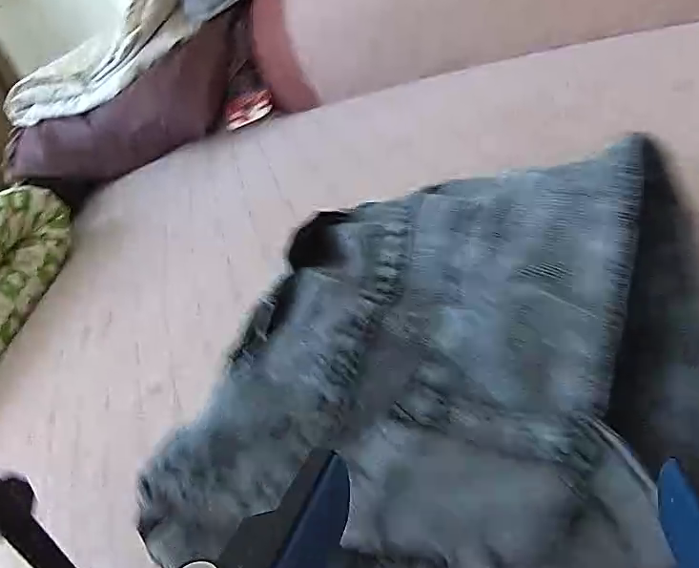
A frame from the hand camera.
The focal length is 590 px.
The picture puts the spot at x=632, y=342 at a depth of 18.4 centimeters.
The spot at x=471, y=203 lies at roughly 24.3 centimeters from the camera.
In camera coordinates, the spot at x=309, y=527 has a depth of 9.5 centimeters.
